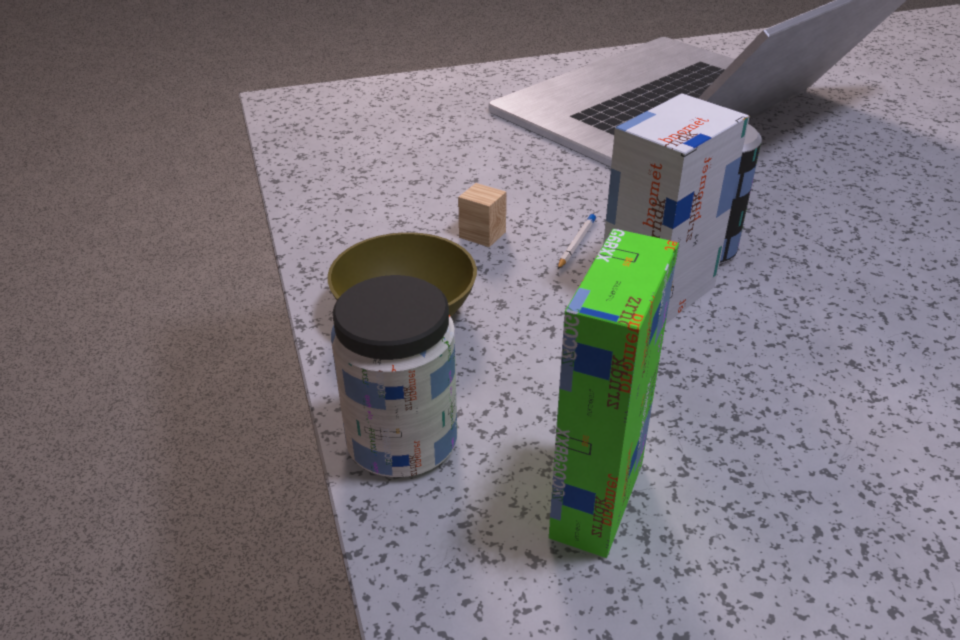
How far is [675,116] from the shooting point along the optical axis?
0.66 m

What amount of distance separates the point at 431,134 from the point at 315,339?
1.305 feet

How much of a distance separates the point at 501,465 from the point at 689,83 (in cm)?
70.4

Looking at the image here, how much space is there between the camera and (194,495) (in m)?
1.46

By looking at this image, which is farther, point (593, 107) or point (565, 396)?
point (593, 107)

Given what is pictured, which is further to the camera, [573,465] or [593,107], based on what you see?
[593,107]

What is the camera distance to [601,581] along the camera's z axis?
514mm

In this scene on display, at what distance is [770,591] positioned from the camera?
508mm

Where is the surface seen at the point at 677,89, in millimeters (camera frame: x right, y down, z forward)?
(254, -297, 1080)

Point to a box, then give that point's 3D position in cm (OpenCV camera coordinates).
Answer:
(678, 185), at (14.7, -10.0, 62.3)

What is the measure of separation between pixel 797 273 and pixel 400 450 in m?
0.43

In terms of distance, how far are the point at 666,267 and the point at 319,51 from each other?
2.95m

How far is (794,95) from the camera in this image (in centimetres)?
108.3

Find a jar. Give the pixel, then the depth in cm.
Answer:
[396,374], 51.6 cm

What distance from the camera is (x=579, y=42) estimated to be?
10.535 ft

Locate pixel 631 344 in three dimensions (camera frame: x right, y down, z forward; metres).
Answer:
(0.076, 0.012, 0.421)

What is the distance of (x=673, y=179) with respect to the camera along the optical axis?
62.4 cm

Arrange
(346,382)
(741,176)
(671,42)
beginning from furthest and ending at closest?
1. (671,42)
2. (741,176)
3. (346,382)

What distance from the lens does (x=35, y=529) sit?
140.1cm
